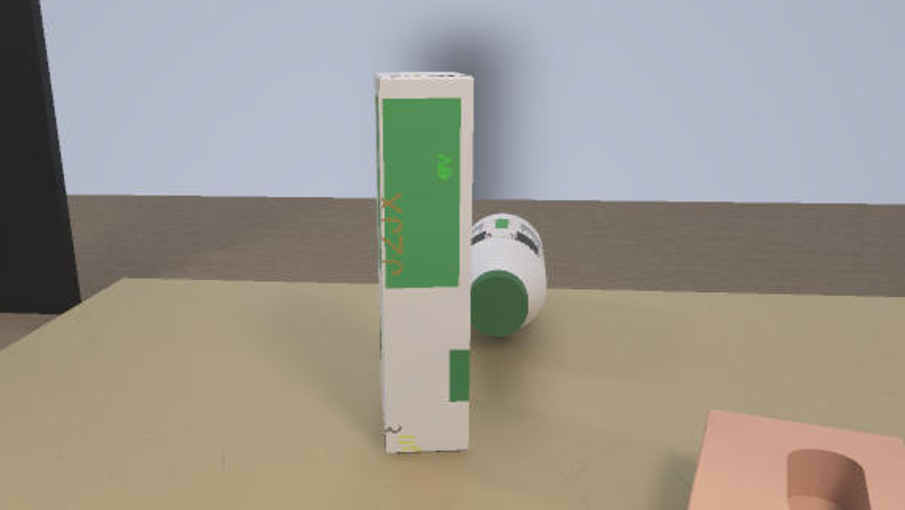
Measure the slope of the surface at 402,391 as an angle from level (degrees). 90
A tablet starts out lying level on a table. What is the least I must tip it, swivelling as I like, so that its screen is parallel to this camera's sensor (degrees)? 76
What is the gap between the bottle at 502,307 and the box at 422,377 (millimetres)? 49
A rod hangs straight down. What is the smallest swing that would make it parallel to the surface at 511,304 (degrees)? 0
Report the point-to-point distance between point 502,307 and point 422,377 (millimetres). 108
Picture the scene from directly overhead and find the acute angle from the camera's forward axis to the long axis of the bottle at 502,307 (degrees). 5
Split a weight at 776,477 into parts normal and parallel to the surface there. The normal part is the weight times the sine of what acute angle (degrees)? 90
